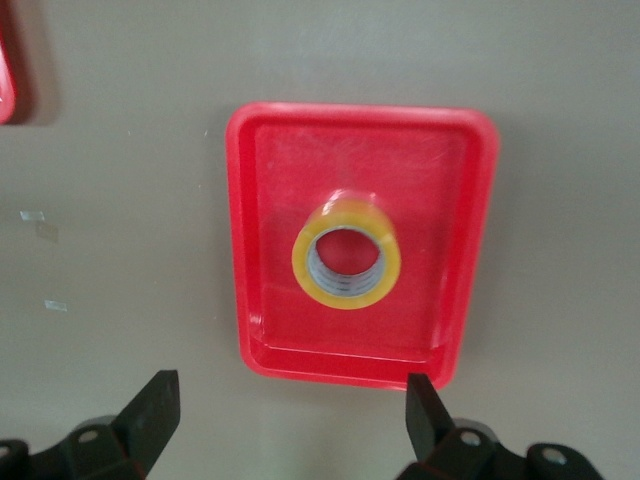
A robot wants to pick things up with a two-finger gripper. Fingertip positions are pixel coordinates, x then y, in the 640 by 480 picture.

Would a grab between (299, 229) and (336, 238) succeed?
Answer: No

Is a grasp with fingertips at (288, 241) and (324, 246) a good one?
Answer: Yes

